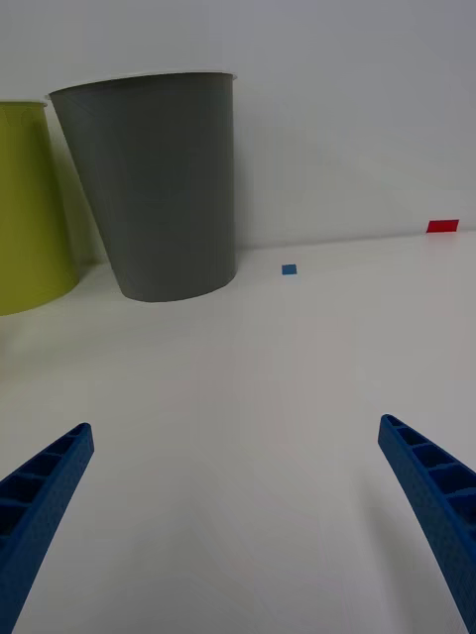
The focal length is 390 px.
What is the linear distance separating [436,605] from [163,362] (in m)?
0.249

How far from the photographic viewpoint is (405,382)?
0.928 feet

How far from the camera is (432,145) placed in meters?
0.536

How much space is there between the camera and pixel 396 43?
1.574 feet

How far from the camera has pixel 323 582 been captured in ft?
0.550

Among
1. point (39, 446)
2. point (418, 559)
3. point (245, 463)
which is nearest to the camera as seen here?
point (418, 559)

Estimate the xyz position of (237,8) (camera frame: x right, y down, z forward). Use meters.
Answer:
(0.001, -0.375, 0.466)

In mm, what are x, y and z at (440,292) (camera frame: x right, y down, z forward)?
(216, -27, 409)

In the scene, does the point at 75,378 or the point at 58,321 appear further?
the point at 58,321

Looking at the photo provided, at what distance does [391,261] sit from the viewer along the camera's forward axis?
50.5 cm

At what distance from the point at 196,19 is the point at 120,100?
0.217 m

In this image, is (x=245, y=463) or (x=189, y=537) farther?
(x=245, y=463)

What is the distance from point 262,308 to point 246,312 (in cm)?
1.9

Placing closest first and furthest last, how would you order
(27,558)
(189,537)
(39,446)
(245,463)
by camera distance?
(27,558)
(189,537)
(245,463)
(39,446)

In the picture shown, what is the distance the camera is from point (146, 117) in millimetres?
359

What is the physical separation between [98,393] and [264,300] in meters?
0.204

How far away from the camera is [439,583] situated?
16.3 centimetres

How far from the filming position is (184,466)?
0.769 feet

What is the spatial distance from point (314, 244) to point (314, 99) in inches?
7.85

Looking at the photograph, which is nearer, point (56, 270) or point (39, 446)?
point (39, 446)

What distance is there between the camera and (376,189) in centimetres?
56.8

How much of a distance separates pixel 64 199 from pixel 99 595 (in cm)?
53.3

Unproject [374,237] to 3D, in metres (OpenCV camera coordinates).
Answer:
(0.214, -0.125, 0.603)
